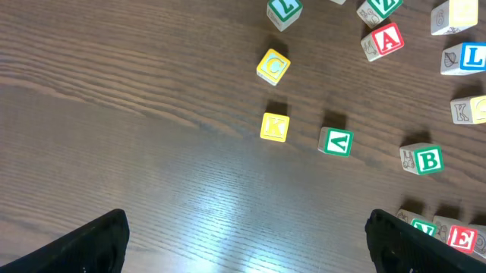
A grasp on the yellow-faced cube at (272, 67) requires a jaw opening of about 30 mm.
